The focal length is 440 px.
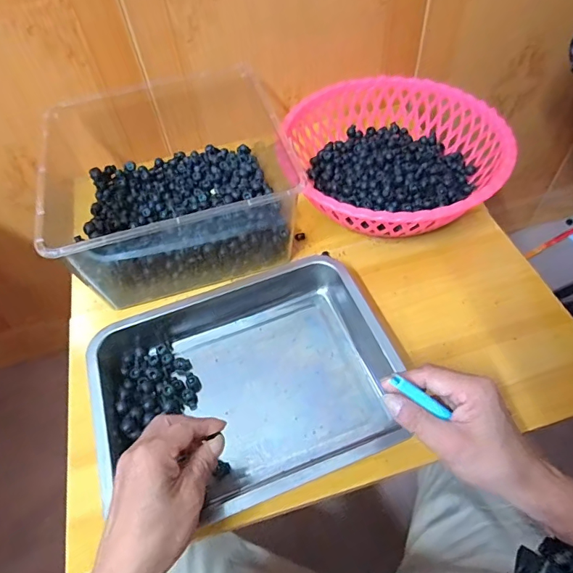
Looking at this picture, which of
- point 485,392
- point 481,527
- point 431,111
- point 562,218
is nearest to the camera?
point 485,392

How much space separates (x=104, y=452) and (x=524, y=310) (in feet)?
1.62

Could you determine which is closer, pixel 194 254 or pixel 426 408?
pixel 426 408

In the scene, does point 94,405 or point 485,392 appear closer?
point 485,392

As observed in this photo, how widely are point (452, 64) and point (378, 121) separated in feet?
0.68

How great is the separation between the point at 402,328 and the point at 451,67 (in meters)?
0.54

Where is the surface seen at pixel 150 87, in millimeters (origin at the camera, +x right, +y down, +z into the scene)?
(-207, -304, 676)

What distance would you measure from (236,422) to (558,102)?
3.177ft

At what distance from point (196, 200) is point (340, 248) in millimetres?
221

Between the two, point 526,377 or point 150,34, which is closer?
point 526,377

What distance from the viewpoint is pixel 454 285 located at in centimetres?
56.3

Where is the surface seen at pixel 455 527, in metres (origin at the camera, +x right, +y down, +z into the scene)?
(0.198, 0.282, 0.520)

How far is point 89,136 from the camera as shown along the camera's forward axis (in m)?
0.72

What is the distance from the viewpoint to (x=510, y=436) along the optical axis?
338 mm

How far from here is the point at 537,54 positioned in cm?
84.2

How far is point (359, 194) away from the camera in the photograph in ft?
1.98

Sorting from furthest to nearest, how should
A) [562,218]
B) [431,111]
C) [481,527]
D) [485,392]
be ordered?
[562,218] > [431,111] > [481,527] > [485,392]

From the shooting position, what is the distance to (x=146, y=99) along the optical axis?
68.9 centimetres

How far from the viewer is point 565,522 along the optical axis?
0.32 metres

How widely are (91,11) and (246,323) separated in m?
0.46

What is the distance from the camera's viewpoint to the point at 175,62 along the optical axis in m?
0.66

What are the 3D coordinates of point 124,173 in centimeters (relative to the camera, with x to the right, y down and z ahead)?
(-25.6, -17.8, 70.1)

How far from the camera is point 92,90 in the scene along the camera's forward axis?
65.6cm
